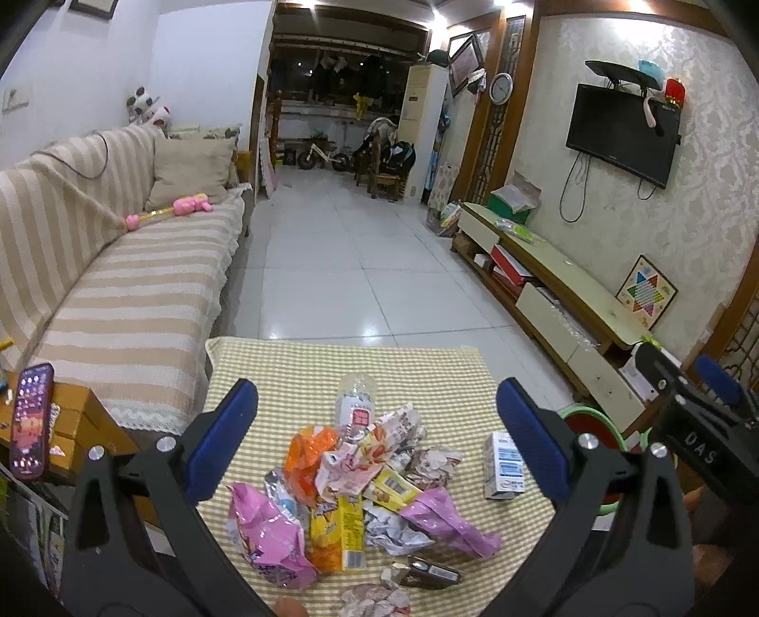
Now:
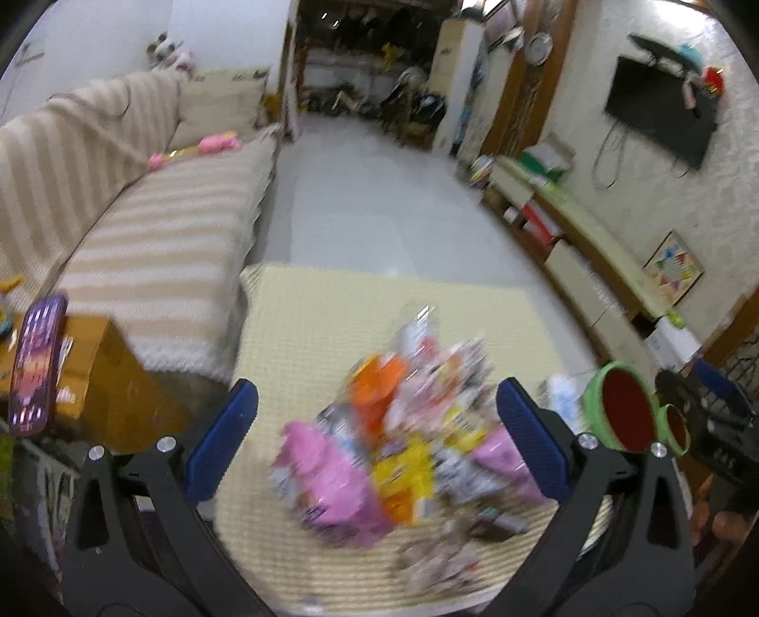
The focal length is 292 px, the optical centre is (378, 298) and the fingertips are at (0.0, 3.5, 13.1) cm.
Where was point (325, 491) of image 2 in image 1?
[261, 539]
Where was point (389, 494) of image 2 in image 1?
[325, 544]
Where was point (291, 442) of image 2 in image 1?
[235, 499]
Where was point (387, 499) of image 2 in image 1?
[323, 548]
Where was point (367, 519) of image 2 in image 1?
[298, 565]
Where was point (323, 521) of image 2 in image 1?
[259, 564]
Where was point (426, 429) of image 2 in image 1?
[353, 491]
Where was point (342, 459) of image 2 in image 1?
[278, 515]
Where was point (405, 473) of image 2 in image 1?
[336, 529]
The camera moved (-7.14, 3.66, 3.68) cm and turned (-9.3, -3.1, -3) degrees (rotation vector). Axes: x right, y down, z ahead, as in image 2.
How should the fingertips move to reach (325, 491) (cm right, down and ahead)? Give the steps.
Match in image 1: (261, 539)
Lens distortion: too large to triangulate
Estimated depth ≈ 20.3 cm
Right of the camera ≈ -4.5 cm
Down from the camera ≈ 16.2 cm
From the fingertips = (right, down, depth) − fingertips = (-4.5, 16.2, 20.3) − (0.0, 3.5, 13.1) = (-4.5, 12.7, 7.2) cm
Would closing now pinch that exact spot? no
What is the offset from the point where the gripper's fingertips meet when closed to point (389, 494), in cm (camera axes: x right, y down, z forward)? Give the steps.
Match in image 1: (325, 544)
Lens distortion: too large to triangulate
Estimated depth ≈ 24.5 cm
Right of the camera ≈ 1.1 cm
Down from the camera ≈ 19.7 cm
From the fingertips = (right, down, depth) − fingertips = (1.1, 19.7, 24.5) − (0.0, 3.5, 13.1) = (1.1, 16.2, 11.4) cm
Would closing now pinch that exact spot? no
